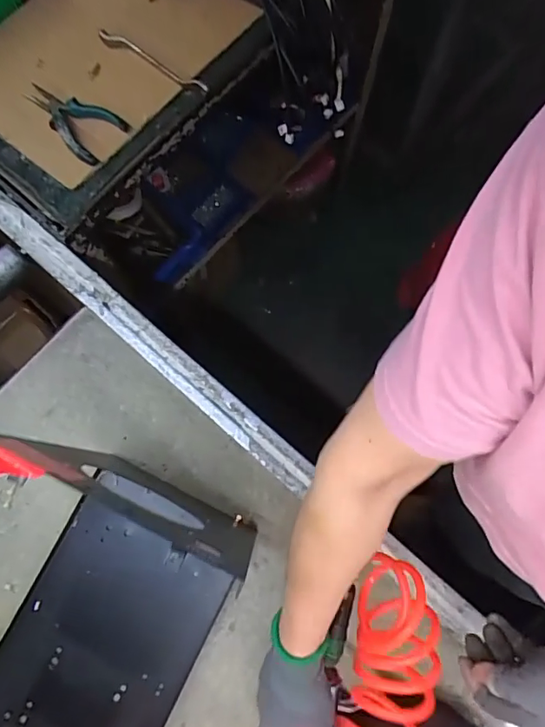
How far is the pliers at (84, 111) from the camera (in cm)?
66.9
